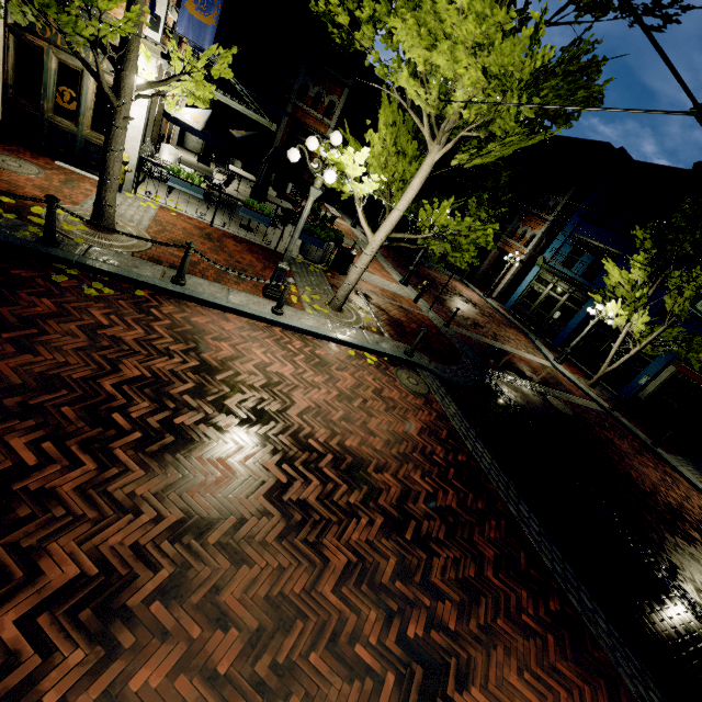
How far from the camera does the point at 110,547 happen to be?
3002 mm

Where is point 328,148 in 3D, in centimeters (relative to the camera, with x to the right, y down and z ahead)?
(-42, -378, 655)

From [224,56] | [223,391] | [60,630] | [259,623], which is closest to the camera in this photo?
[60,630]

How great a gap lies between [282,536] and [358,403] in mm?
3133

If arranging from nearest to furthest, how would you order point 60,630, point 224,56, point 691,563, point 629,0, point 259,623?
point 629,0 < point 60,630 < point 259,623 < point 224,56 < point 691,563

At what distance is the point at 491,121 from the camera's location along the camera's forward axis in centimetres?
571

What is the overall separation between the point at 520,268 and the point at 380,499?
2701 cm

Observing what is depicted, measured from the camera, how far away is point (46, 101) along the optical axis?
821 centimetres

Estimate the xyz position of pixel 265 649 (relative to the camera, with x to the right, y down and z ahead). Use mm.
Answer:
(-712, 2503, 2939)

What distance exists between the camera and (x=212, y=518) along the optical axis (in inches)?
142

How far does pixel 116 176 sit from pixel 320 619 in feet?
26.0

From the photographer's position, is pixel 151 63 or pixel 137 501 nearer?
pixel 137 501

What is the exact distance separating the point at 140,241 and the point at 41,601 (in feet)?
22.2

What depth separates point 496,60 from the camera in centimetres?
507

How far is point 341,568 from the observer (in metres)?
3.82

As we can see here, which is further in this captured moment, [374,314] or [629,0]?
[374,314]

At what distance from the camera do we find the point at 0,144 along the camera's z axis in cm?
816

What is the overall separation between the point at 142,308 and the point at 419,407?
563cm

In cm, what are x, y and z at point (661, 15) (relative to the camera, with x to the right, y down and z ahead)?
(512, -552, 578)

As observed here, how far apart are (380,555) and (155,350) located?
13.8ft

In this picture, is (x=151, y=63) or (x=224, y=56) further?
(x=151, y=63)

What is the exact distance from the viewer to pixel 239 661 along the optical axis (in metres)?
2.79

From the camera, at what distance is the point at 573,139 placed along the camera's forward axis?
82.8ft
